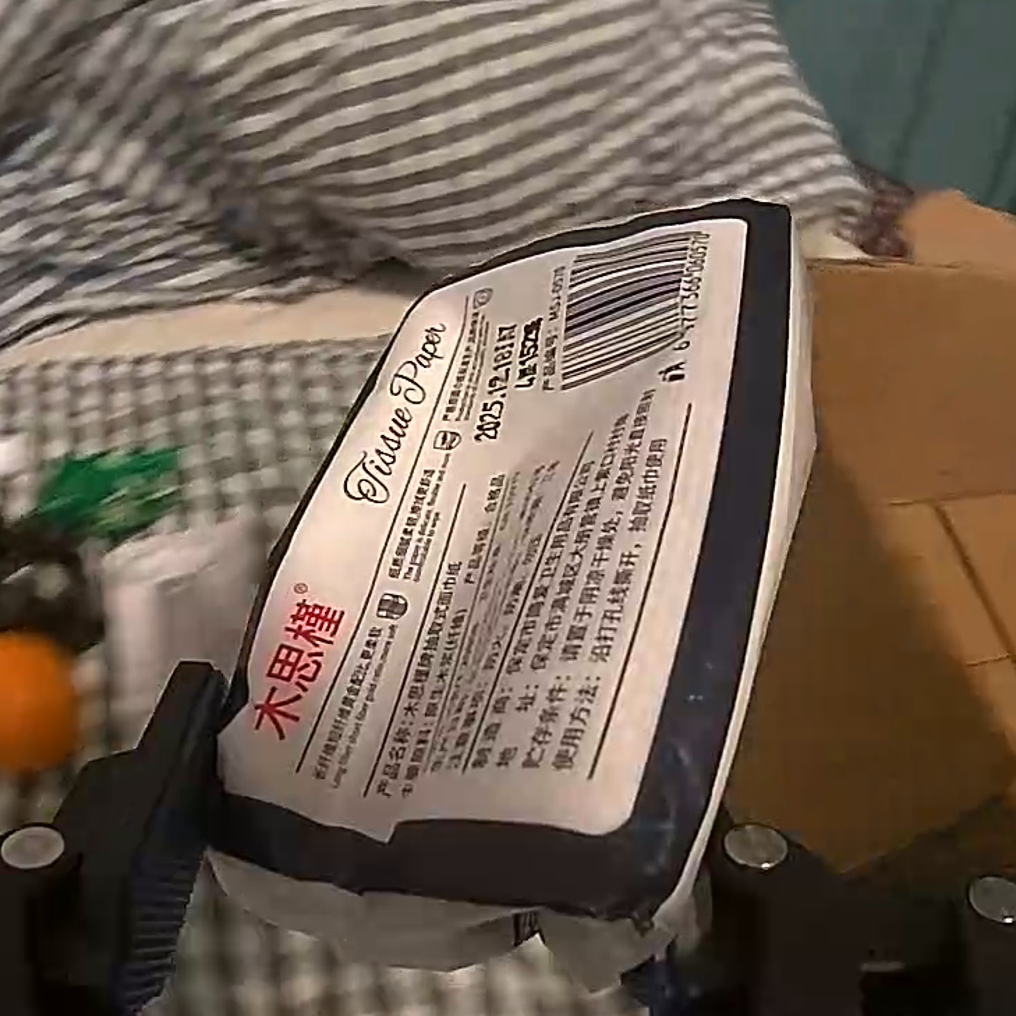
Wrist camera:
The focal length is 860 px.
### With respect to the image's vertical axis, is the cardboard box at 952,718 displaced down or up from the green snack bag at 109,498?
Down.

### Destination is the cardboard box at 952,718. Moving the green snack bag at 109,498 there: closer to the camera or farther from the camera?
Closer.

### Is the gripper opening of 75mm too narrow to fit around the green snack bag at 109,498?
No.

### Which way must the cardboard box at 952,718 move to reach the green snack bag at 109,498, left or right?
Left.

